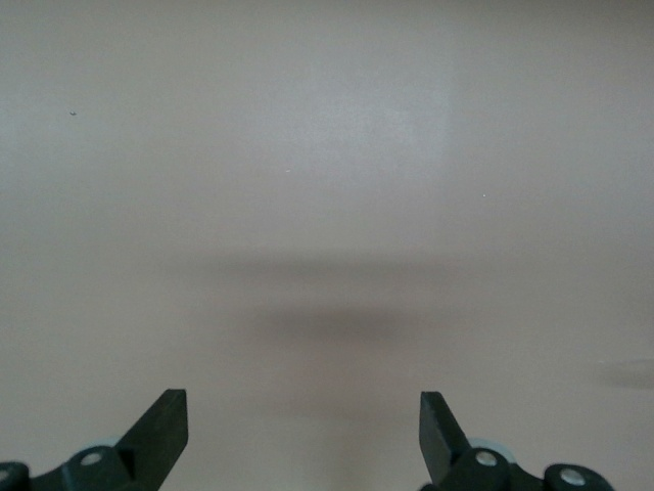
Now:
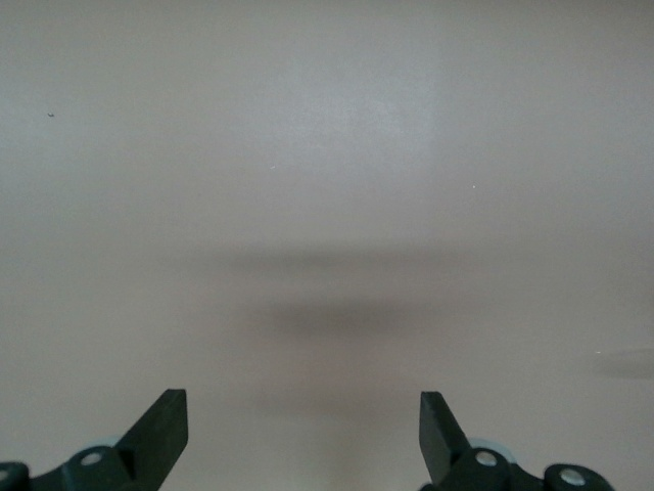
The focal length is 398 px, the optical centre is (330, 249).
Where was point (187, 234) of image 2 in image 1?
[201, 234]
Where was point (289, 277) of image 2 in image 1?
[300, 279]
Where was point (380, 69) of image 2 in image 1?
[396, 78]
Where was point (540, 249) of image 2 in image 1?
[546, 258]
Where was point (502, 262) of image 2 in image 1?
[509, 270]
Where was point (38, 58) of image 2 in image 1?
[63, 58]
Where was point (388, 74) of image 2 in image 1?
[404, 84]
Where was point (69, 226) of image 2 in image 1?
[85, 222]
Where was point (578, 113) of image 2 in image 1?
[587, 127]
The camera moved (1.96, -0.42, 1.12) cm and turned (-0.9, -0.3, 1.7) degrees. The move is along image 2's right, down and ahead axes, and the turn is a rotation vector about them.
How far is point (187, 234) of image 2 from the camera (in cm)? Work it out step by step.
Match in image 1: (201, 234)
Lens distortion: small
With the camera's turn undone = (201, 234) rotated by (0.9, 0.3, -1.7) degrees = (203, 232)
Parallax in x = 203 - 187 = 16 px
Pixels from centre = 203 - 330 = -127 px
Depth = (focal length * move right - pixels from centre * move ahead) / parallax = (398 * 1.96 - (-127) * 1.12) / 16 = (780.08 - (-142.24)) / 16 = 922.32 / 16 = 57.6 cm
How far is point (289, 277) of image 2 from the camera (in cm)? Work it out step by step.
Match in image 1: (300, 279)
Lens distortion: small
With the camera's turn undone = (300, 279) rotated by (0.9, 0.3, -1.7) degrees = (303, 274)
Parallax in x = 303 - 289 = 14 px
Pixels from centre = 303 - 330 = -27 px
Depth = (focal length * move right - pixels from centre * move ahead) / parallax = (398 * 1.96 - (-27) * 1.12) / 14 = (780.08 - (-30.24)) / 14 = 810.32 / 14 = 57.9 cm
